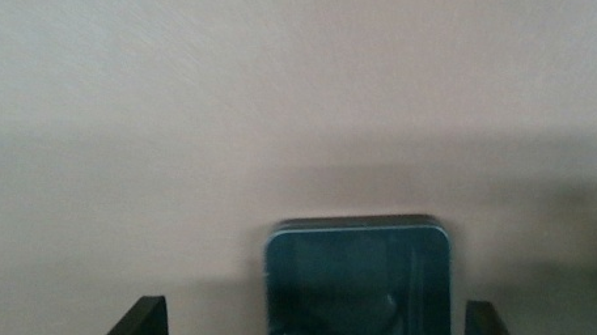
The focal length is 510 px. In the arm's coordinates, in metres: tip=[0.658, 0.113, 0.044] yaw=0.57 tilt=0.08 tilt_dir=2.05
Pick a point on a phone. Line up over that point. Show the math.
Phone: at (360, 319)
Going straight down, the gripper lands at: (325, 276)
Error right in the picture ≈ 0.013 m
Error up in the picture ≈ -0.018 m
Picture right, in the arm's axes = (cos(yaw), sin(yaw)) = (cos(0.57), sin(0.57)) = (0.842, 0.540)
Picture up, in the arm's axes = (-sin(yaw), cos(yaw)) = (-0.540, 0.842)
Move = error right × picture right + error up × picture up = 0.013 × (0.842, 0.540) + (-0.018) × (-0.540, 0.842) = (0.021, -0.008) m
Goal = tip + move = (0.658, 0.113) + (0.021, -0.008) = (0.679, 0.105) m
Length of the move = √(0.021² + (-0.008)²) = 0.022 m
Lined up before the move (within 0.02 m)? 0.022 ≥ 0.02, so no
